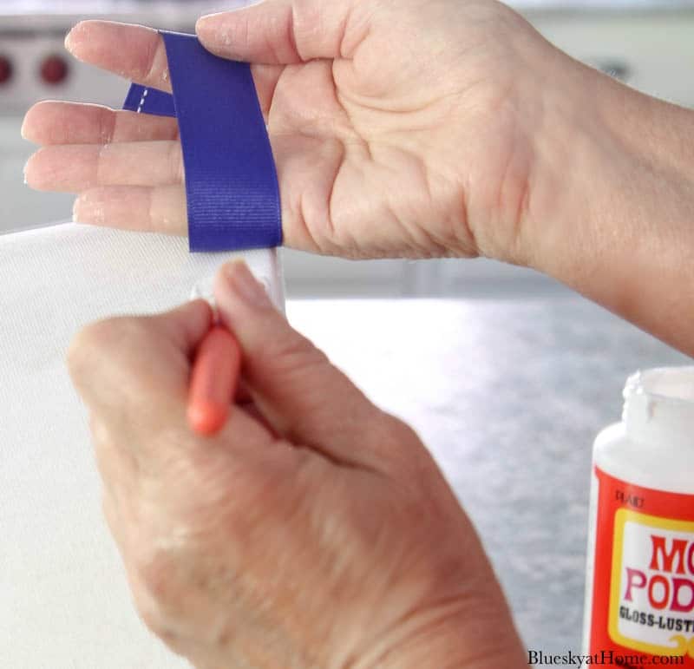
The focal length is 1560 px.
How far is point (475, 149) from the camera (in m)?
0.66
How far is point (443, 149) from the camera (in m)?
0.66
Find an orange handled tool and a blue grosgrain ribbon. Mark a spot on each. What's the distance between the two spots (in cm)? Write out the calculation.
Orange handled tool: pixel (213, 381), depth ≈ 43.3 cm
Blue grosgrain ribbon: pixel (219, 147), depth ≈ 61.8 cm
Gap across the image ≈ 8.8 cm
Depth gap = 61.8 - 43.3 = 18.5 cm
Distance = √(gap across the image² + depth gap²) = √(8.8² + 18.5²) = 20.5 cm
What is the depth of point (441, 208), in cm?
66.0
